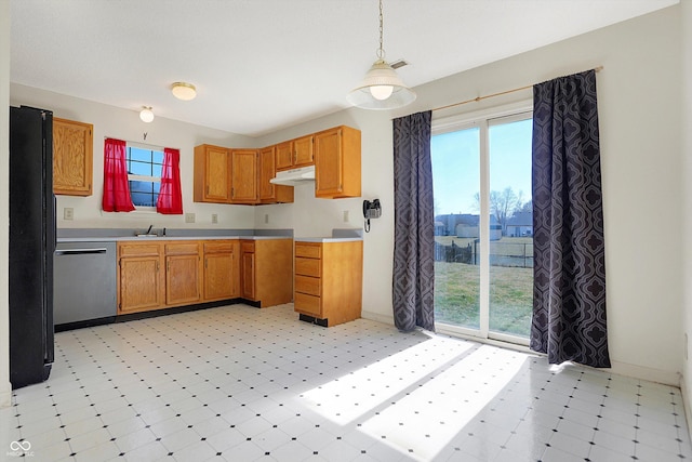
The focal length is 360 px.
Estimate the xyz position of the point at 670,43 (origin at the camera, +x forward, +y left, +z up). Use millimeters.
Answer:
(2359, -2159, 1243)

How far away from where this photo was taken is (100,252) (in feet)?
12.5

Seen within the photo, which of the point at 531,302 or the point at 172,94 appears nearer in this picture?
the point at 531,302

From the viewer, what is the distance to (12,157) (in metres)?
2.29

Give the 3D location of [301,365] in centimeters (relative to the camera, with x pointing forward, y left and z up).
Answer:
(273, 35, -103)

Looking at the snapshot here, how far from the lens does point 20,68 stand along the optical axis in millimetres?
3332

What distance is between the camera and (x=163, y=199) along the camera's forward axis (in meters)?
4.75

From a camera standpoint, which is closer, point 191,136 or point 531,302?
point 531,302

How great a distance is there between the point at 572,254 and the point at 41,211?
12.5ft

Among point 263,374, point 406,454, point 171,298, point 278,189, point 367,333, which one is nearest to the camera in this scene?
point 406,454

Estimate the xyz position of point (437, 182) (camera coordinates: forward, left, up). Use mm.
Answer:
(3637, -936, 498)

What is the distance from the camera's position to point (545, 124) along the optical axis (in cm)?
281

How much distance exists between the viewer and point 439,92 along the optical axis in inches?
140

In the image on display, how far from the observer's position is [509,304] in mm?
3162

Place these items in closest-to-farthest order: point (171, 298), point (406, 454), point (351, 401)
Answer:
point (406, 454), point (351, 401), point (171, 298)

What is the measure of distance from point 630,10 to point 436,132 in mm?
1652

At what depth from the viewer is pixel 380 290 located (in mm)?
4031

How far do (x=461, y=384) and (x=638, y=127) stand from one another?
7.09ft

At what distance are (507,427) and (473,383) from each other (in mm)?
555

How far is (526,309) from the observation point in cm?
306

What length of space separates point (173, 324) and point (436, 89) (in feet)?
12.3

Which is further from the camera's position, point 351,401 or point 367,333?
point 367,333

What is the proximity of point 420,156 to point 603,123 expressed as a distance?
1.50 metres
